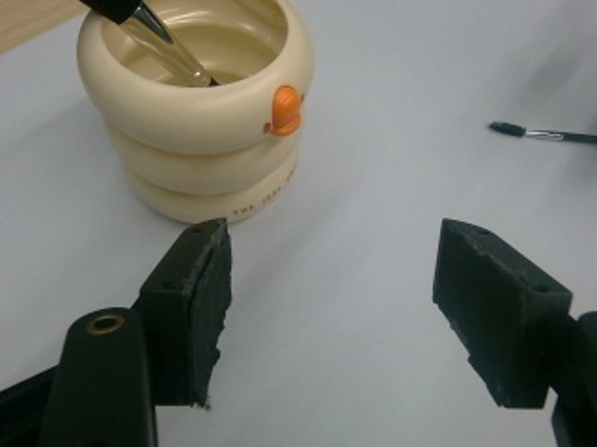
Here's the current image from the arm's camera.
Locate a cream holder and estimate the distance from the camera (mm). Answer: (200, 112), 154mm
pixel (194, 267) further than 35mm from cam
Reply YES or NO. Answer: YES
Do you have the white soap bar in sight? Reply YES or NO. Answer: NO
